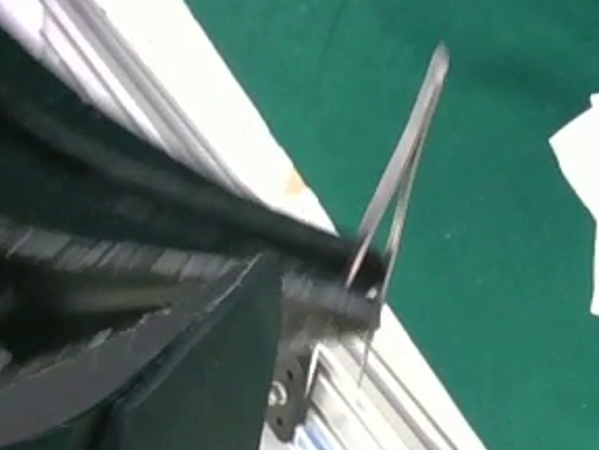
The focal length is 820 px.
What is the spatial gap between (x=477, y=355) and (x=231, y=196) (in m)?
0.16

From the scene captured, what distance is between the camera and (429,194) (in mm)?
315

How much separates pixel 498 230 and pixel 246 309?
0.572 feet

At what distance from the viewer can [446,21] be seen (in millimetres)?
281

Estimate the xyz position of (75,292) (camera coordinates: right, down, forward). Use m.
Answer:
(-0.046, 0.014, 0.186)

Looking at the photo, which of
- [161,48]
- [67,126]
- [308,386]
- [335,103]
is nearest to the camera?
[67,126]

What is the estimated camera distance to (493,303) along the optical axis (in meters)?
0.30

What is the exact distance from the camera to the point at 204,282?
0.18 metres

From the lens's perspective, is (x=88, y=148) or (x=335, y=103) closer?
(x=88, y=148)

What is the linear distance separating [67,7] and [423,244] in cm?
39.7

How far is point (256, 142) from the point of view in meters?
0.43

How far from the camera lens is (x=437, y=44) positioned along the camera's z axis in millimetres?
287

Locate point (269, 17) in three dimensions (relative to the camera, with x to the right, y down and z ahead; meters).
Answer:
(-0.013, -0.096, 0.385)

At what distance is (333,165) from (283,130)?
0.04m

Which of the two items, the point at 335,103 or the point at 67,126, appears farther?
the point at 335,103

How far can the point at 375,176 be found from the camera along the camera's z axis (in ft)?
1.14

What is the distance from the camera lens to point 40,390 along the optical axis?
95 mm
